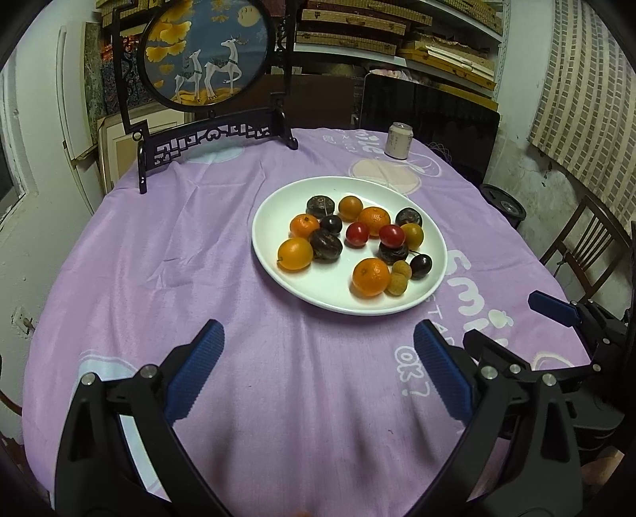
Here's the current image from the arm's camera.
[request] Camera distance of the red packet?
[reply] no red packet in view
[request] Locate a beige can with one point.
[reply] 398,139
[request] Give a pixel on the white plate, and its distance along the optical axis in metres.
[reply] 278,199, 0.343 m
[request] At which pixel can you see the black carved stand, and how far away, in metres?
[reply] 207,131, 0.475 m
